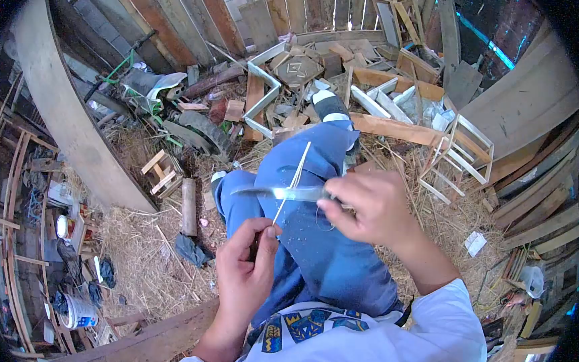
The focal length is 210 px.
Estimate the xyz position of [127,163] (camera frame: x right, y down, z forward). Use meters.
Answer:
(-1.019, -0.124, 1.003)

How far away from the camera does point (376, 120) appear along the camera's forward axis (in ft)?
2.848

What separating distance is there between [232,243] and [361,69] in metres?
1.178

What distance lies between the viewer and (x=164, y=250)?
3.224 ft

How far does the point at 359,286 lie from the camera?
1.051 feet

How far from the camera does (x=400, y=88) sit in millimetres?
1016

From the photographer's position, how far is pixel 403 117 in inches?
34.71

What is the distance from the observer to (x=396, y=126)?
0.859 m

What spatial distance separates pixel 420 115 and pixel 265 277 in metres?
1.190

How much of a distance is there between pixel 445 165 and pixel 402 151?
27.6 cm

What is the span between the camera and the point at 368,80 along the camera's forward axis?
1046 mm

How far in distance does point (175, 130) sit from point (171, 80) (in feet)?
1.497

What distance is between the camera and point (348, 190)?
221 millimetres

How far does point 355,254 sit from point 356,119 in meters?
0.742

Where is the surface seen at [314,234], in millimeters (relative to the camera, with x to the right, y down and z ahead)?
(40, 83, 312)

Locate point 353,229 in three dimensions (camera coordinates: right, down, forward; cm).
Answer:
(7.9, 5.8, 23.9)

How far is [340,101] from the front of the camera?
2.446 ft
